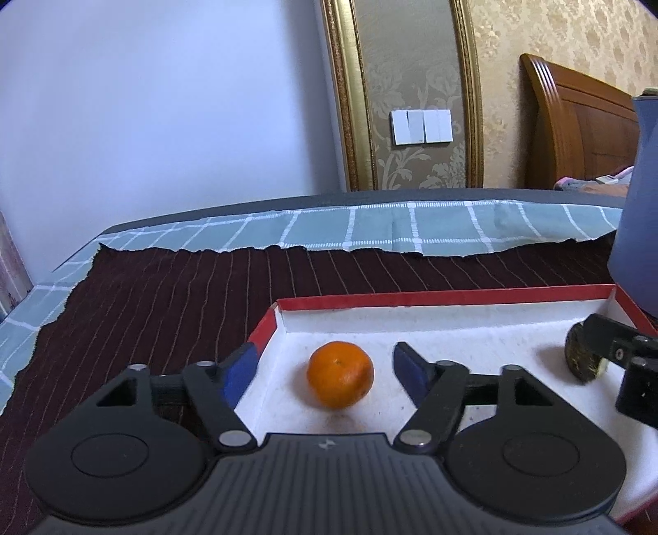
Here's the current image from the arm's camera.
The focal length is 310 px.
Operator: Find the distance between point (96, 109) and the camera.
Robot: Roughly 63cm from the viewpoint.
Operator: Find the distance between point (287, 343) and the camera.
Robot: Roughly 24cm from the viewpoint.
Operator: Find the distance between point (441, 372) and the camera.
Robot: Roughly 10cm from the viewpoint.
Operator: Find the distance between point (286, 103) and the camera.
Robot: Roughly 72cm from the viewpoint.
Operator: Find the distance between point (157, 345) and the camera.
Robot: Roughly 26cm from the viewpoint.
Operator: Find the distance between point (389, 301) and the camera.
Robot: Roughly 23cm from the viewpoint.
